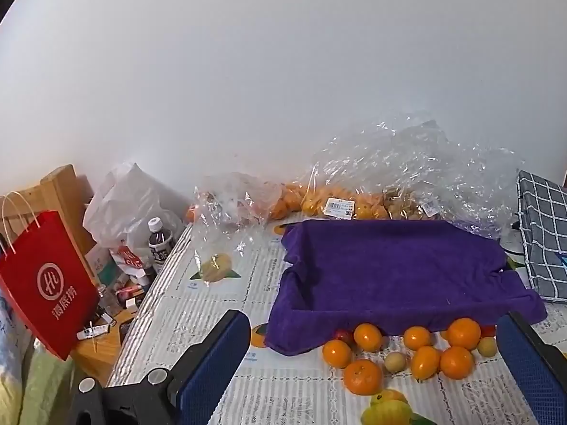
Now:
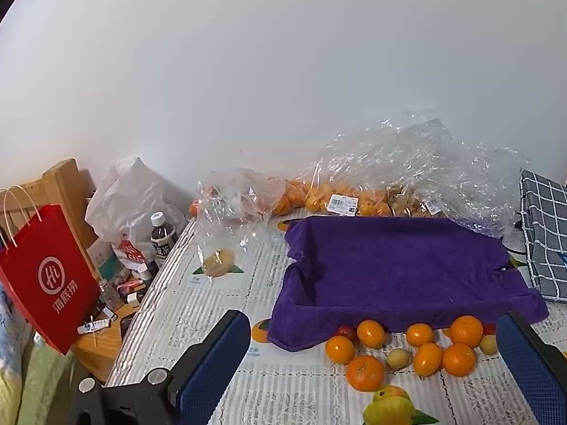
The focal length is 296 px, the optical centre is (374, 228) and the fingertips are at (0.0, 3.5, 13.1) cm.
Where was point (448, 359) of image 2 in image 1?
[446, 361]
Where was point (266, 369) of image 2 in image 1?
[264, 373]
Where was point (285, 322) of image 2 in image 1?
[282, 326]
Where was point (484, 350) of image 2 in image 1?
[483, 352]
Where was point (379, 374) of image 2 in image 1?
[376, 378]
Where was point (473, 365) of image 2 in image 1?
[471, 367]
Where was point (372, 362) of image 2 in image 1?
[369, 366]
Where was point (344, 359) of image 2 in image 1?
[341, 363]
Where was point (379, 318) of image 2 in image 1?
[375, 322]
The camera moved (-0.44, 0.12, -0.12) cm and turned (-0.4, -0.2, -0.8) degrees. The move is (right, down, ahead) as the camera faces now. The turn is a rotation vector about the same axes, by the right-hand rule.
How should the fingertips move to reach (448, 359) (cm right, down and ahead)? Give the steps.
In image 1: (446, 361)
Lens distortion: too large to triangulate
Depth ≈ 30.1 cm
Right of the camera ≈ 8.4 cm
Down from the camera ≈ 14.6 cm
Offset = (right, down, depth) - fingertips = (8.4, 14.6, 30.1) - (0.0, 3.5, 13.1) = (8.4, 11.1, 17.0) cm
Between the fingers? no
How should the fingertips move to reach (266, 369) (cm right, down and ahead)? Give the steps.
In image 1: (264, 373)
Lens distortion: too large to triangulate
Depth ≈ 29.8 cm
Right of the camera ≈ -12.4 cm
Down from the camera ≈ 16.3 cm
Offset = (right, down, depth) - fingertips = (-12.4, 16.3, 29.8) - (0.0, 3.5, 13.1) = (-12.4, 12.8, 16.7) cm
Between the fingers? no
